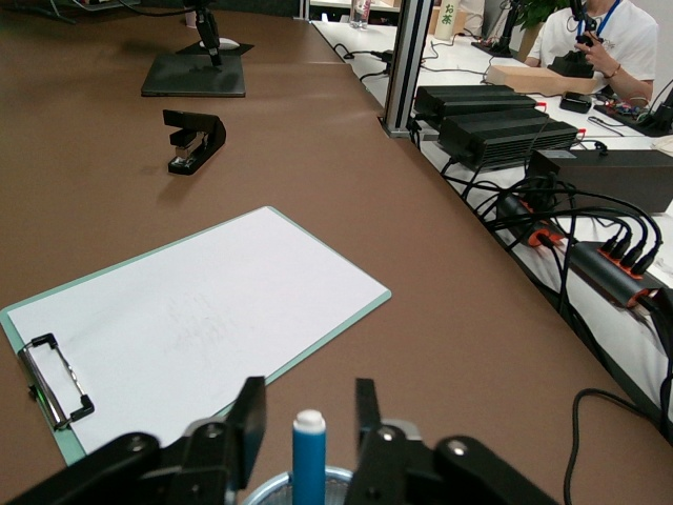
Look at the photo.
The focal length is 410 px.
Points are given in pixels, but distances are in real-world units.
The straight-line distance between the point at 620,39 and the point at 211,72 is 1451mm.
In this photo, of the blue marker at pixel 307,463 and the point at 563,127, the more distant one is the point at 563,127.
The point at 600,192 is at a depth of 618mm.
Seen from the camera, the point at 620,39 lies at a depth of 1459mm.
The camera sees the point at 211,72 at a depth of 977mm.
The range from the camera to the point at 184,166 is 593mm.
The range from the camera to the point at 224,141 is 690mm.
